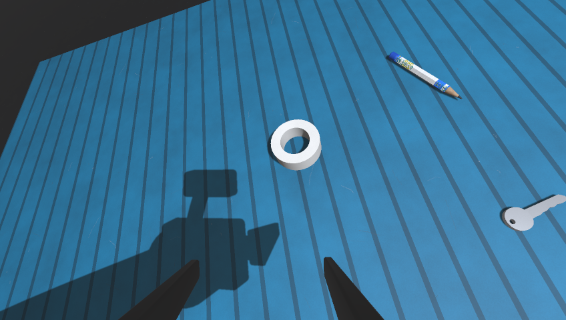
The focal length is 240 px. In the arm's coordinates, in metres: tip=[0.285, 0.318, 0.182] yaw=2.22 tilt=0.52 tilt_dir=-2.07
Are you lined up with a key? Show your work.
Key: at (528, 215)
Where the gripper would land: (297, 268)
Gap right in the image ≈ 0.193 m
Gap up in the image ≈ 0.036 m
Image right, in the arm's axes = (cos(yaw), sin(yaw)) = (cos(2.22), sin(2.22)) = (-0.605, 0.797)
Image up, in the arm's axes = (-sin(yaw), cos(yaw)) = (-0.797, -0.605)
Move = gap right · image right + gap up · image up = 0.193 · (-0.605, 0.797) + 0.036 · (-0.797, -0.605) = (-0.145, 0.132) m
Goal = tip + move = (0.285, 0.318) + (-0.145, 0.132) = (0.140, 0.450) m
Distance to move = √((-0.145)² + 0.132²) = 0.196 m
Lined up (within 0.02 m)? 0.196 ≥ 0.02, so no
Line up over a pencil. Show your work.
Pencil: at (423, 75)
Where the gripper would land: (297, 268)
Gap right in the image ≈ 0.152 m
Gap up in the image ≈ 0.194 m
Image right, in the arm's axes = (cos(yaw), sin(yaw)) = (cos(2.22), sin(2.22)) = (-0.605, 0.797)
Image up, in the arm's axes = (-sin(yaw), cos(yaw)) = (-0.797, -0.605)
Move = gap right · image right + gap up · image up = 0.152 · (-0.605, 0.797) + 0.194 · (-0.797, -0.605) = (-0.247, 0.004) m
Goal = tip + move = (0.285, 0.318) + (-0.247, 0.004) = (0.038, 0.322) m
Distance to move = √((-0.247)² + 0.004²) = 0.247 m
Lined up already (within 0.02 m)? 0.247 ≥ 0.02, so no
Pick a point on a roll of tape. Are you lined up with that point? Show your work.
Roll of tape: at (293, 132)
Where the gripper would land: (297, 268)
Gap right in the image ≈ 0.003 m
Gap up in the image ≈ 0.140 m
Image right, in the arm's axes = (cos(yaw), sin(yaw)) = (cos(2.22), sin(2.22)) = (-0.605, 0.797)
Image up, in the arm's axes = (-sin(yaw), cos(yaw)) = (-0.797, -0.605)
Move = gap right · image right + gap up · image up = 0.003 · (-0.605, 0.797) + 0.140 · (-0.797, -0.605) = (-0.113, -0.082) m
Goal = tip + move = (0.285, 0.318) + (-0.113, -0.082) = (0.172, 0.236) m
Distance to move = √((-0.113)² + (-0.082)²) = 0.140 m
Lined up (within 0.02 m)? 0.140 ≥ 0.02, so no
